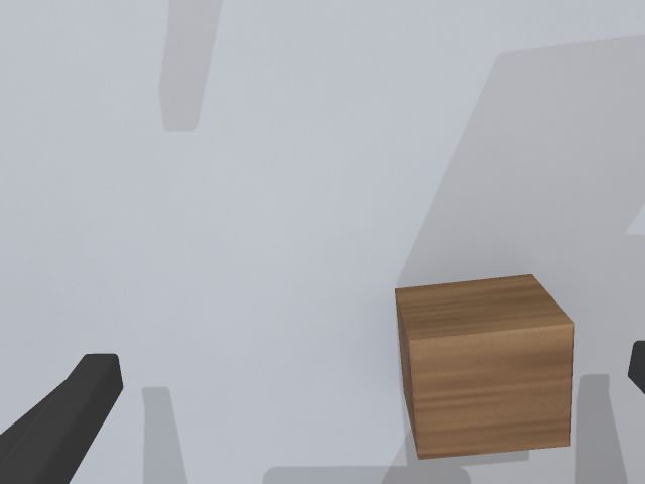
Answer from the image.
The block at <486, 366> is it farther from camera than the spot at pixel <27, 257>? (Y/N)
=> N
Please compute the straight-line distance between the block at <486, 366> and the spot at pixel <453, 105>.
=> 5.4 cm
Quick one: depth of the spot at pixel <202, 464>?
=> 15.0 cm
Determine the distance from the spot at pixel <534, 104> to the spot at pixel <27, 257>.
=> 11.9 cm
The spot at pixel <453, 105> or the spot at pixel <403, 426>, farther from camera?
=> the spot at pixel <403, 426>
Range to the spot at pixel <534, 104>?
=> 11.7 cm
What's the depth of the spot at pixel <607, 260> in this frame?
=> 12.9 cm
How far apart, point to point, are the spot at pixel <607, 260> and the spot at pixel <202, 464>?
=> 11.5 cm
